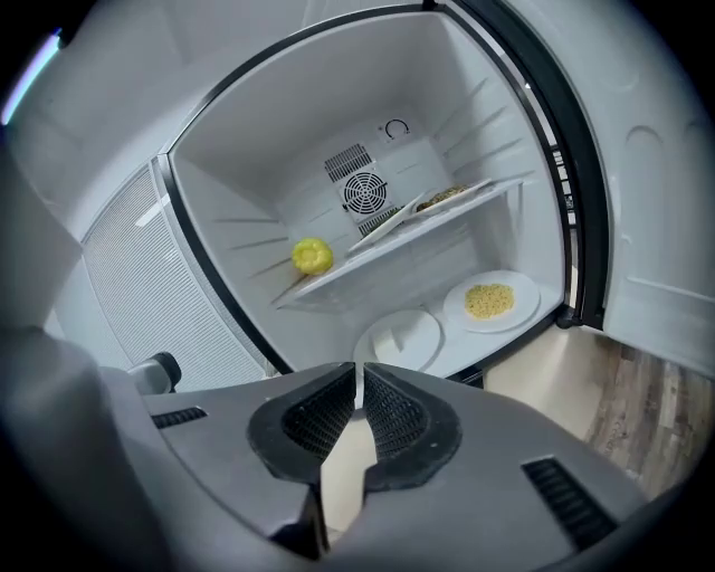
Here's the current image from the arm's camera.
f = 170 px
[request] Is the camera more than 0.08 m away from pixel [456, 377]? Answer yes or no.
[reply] Yes
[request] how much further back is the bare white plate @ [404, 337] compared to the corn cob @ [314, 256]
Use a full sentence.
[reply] The range offset of the bare white plate @ [404, 337] beyond the corn cob @ [314, 256] is 0.078 m.
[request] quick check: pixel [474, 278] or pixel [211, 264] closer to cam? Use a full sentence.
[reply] Between pixel [474, 278] and pixel [211, 264], the lens is nearest to pixel [211, 264].
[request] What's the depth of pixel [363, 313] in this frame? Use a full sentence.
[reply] Seen from the camera, pixel [363, 313] lies at a depth of 0.389 m.
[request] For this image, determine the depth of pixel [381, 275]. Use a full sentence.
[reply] The distance from the camera to pixel [381, 275] comes out to 0.364 m.
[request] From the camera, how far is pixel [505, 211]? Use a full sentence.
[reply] From where the picture was taken, pixel [505, 211] is about 0.197 m away.
